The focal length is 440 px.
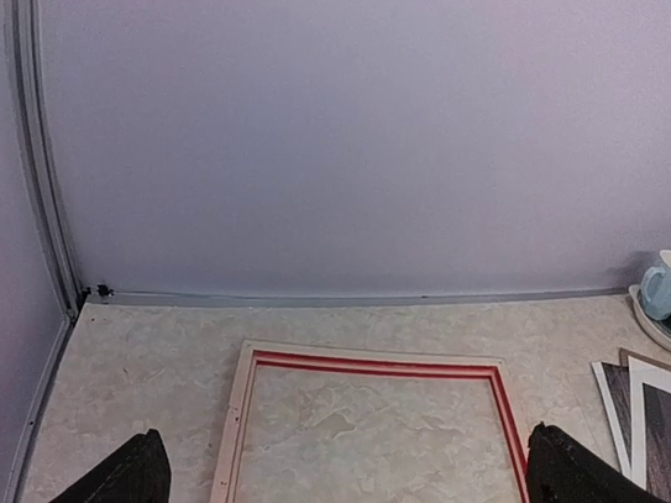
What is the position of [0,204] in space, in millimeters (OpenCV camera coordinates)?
(-372, -50, 384)

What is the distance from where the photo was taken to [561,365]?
553mm

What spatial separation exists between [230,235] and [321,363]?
203mm

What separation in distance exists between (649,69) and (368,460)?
656 mm

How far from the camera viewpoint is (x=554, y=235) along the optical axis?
2.104ft

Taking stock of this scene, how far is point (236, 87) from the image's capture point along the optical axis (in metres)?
0.46

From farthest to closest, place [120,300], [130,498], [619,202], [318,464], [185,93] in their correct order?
[619,202], [120,300], [185,93], [318,464], [130,498]

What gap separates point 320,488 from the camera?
38.5 cm

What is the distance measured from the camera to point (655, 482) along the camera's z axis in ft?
1.26

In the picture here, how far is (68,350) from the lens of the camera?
474 mm

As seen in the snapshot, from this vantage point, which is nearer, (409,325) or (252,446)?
(252,446)

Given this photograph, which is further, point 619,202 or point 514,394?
point 619,202

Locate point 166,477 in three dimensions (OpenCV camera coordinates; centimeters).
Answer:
(-4.3, 5.7, 9.4)

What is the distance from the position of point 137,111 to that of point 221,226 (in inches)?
7.20

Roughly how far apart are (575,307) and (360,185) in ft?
1.44

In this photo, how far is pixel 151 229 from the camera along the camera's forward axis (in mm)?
540

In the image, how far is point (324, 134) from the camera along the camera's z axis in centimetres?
50.2

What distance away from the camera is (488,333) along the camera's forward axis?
59.8cm

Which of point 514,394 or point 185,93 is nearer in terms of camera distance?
point 185,93

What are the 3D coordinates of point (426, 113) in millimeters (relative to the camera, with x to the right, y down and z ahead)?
(110, -167, 503)

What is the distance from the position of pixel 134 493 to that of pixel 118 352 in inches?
18.65

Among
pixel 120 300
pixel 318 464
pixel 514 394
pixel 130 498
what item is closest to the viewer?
pixel 130 498

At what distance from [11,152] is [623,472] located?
81.4 centimetres
